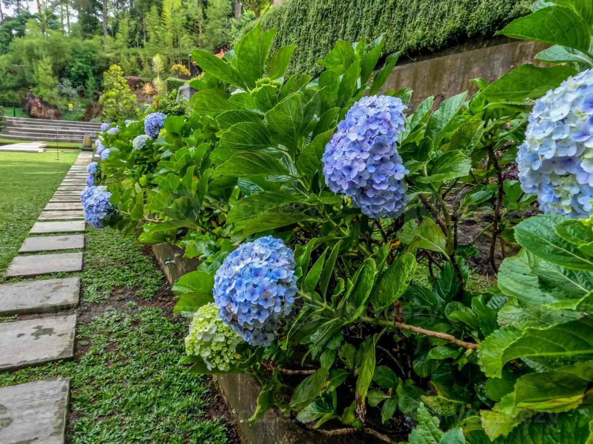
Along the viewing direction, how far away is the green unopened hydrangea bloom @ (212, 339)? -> Roughly 91.4 cm.
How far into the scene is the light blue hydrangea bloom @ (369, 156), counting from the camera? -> Close to 69.2 cm.
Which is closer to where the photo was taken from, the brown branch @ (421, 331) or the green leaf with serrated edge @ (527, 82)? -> Looks like the green leaf with serrated edge.
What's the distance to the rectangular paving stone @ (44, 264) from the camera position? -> 269.3 cm from the camera.
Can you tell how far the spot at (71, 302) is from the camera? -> About 215.7 cm.
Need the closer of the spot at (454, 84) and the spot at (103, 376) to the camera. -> The spot at (103, 376), it seems.
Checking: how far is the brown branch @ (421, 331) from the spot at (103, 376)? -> ~135.6 cm
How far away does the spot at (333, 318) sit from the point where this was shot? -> Its depth is about 78.8 cm.
